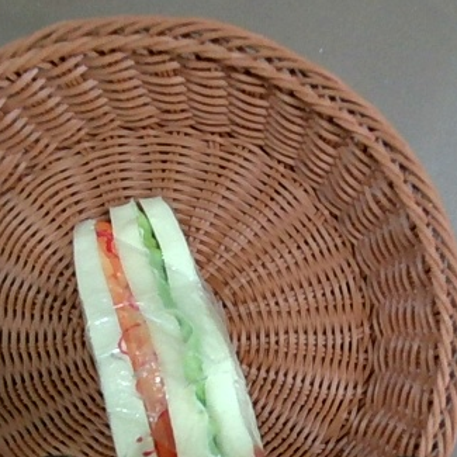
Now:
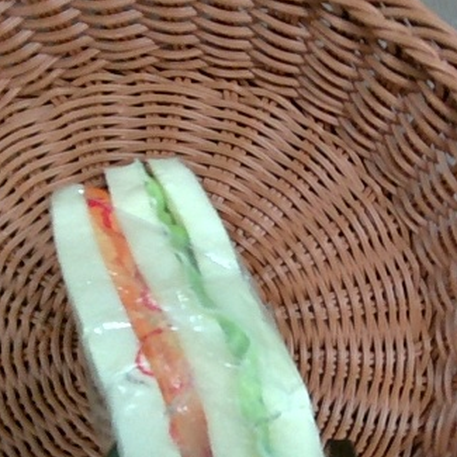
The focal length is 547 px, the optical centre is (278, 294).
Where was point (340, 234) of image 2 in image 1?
[298, 247]
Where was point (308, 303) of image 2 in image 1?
[274, 298]
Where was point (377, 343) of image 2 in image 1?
[328, 328]
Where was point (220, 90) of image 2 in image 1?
[206, 141]
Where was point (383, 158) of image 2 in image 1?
[328, 189]
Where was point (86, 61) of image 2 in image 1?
[106, 122]
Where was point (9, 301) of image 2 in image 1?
[52, 302]
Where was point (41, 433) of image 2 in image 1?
[77, 400]
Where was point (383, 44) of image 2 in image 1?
[319, 114]
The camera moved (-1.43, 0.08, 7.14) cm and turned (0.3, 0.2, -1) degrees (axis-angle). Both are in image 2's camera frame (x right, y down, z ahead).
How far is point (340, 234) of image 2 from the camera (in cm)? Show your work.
Match in image 1: (298, 247)
Lens distortion: small
With the camera's turn undone = (298, 247) rotated by (-0.3, -0.2, 1) degrees = (297, 250)
Shift in x = 297 - 340 = -43 px
Pixels from centre = 297 - 278 = 19 px
Depth = (focal length · move right - pixels from centre · move ahead) / shift = (547 · (-1.43) - 19 · 7.14) / (-43) = (-782.21 - 135.66) / (-43) = -917.87 / (-43) = 21.3 cm
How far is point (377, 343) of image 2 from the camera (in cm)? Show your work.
Match in image 1: (328, 328)
Lens distortion: small
With the camera's turn undone = (328, 328) rotated by (-0.3, -0.2, 1) degrees = (325, 332)
Shift in x = 325 - 377 = -52 px
Pixels from centre = 325 - 278 = 47 px
Depth = (focal length · move right - pixels from centre · move ahead) / shift = (547 · (-1.43) - 47 · 7.14) / (-52) = (-782.21 - 335.58) / (-52) = -1117.79 / (-52) = 21.5 cm
